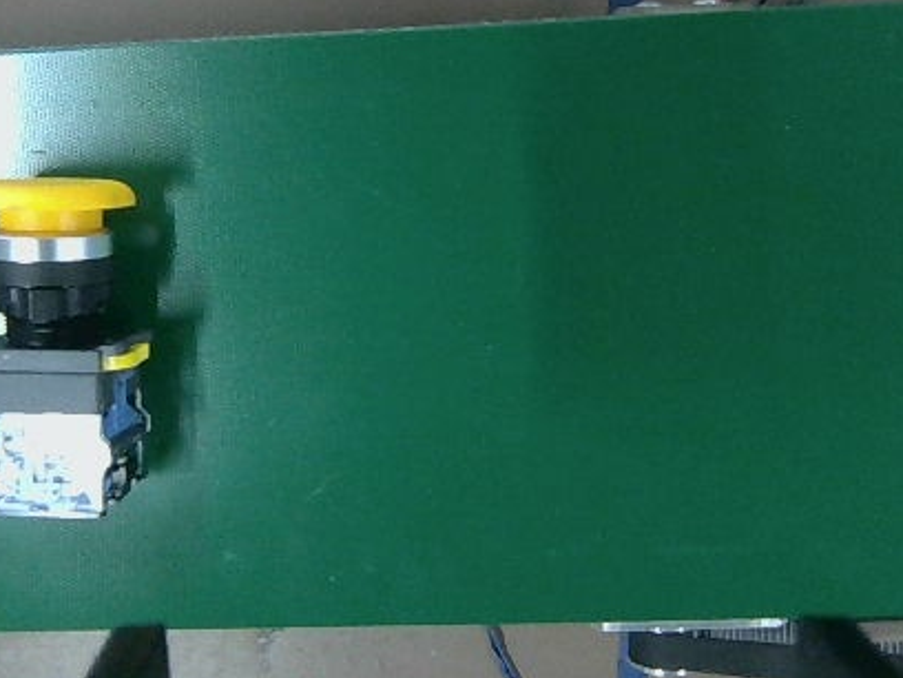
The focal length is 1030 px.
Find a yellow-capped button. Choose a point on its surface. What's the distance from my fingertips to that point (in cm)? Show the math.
Where the fingertips would meet: pixel (476, 643), depth ≈ 16.0 cm
Yellow-capped button: pixel (38, 204), depth ≈ 24.4 cm
Ahead = object depth - fingertip depth = 24.4 - 16.0 = 8.4 cm
Right of the fingertips ≈ -9.7 cm
Down from the fingertips ≈ -7.4 cm
Straight-line distance = √(ahead² + right² + down²) = √(8.4² + (-9.7)² + (-7.4)²) = 14.8 cm
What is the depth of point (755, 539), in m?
0.257
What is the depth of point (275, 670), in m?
0.341
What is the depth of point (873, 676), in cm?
12.5
